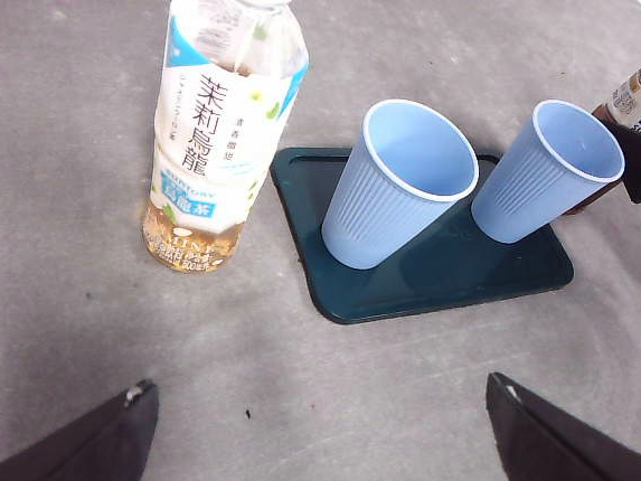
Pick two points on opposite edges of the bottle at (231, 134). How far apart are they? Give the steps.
Actual size: about 6.2 cm
Opposite edges: (155, 125), (278, 141)
Size in pixels = sqrt((278 - 155)^2 + (141 - 125)^2) = 124 px
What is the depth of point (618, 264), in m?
0.523
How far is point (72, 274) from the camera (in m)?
0.318
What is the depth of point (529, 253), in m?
0.478
